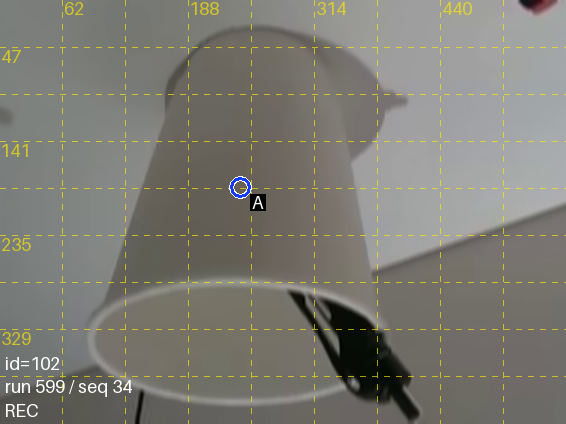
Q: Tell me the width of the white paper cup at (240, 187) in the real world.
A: Around 7.8cm
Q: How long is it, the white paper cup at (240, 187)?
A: Around 12.6cm
